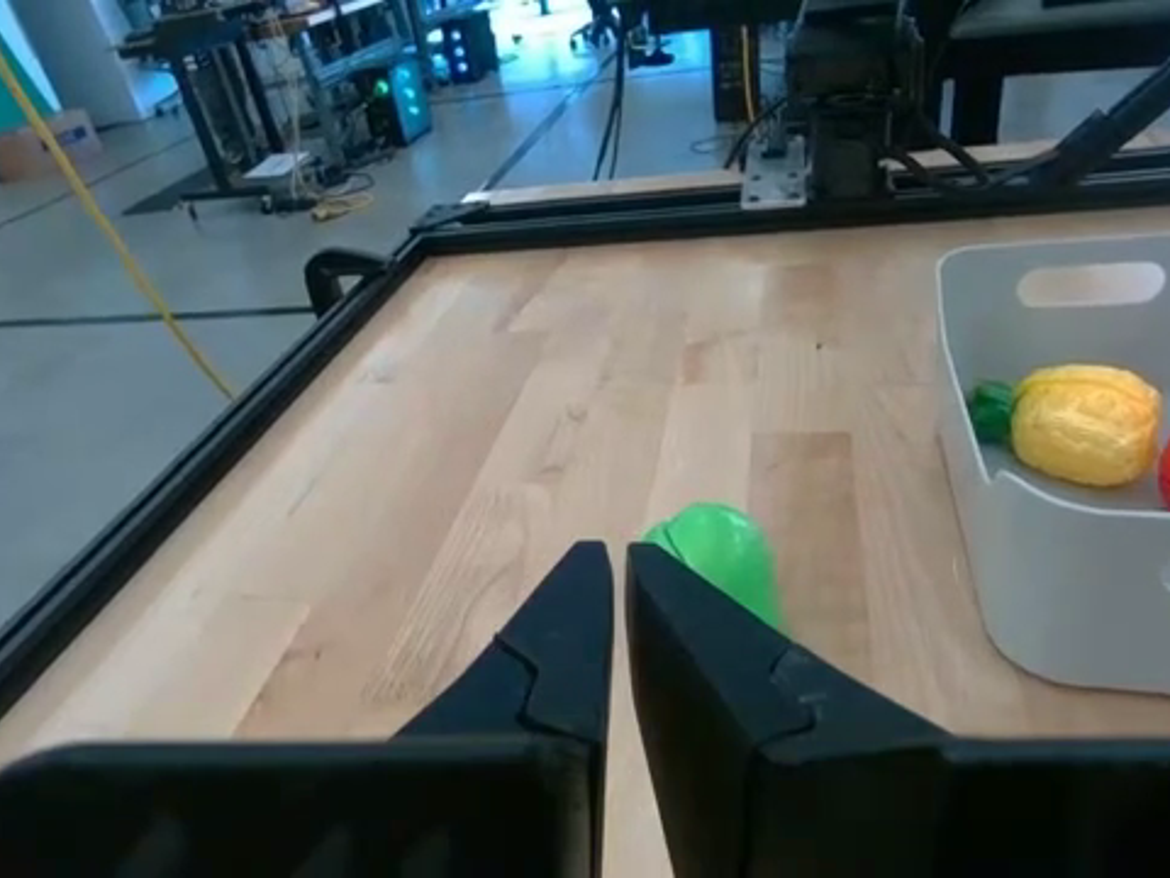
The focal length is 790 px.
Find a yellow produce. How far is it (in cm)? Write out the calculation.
Pixel: (1076, 418)
Edges: (1063, 367), (1063, 479)
Size in pixels = 479 - 367 = 112 px
Actual size: about 4.8 cm
Depth = focal length * actual size / size in pixels = 790 * 4.8 / 112 = 33.9 cm
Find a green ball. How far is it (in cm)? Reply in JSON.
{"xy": [715, 537], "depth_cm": 28.3}
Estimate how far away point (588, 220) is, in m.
0.664
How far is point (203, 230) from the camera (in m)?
4.041
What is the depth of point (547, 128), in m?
4.368
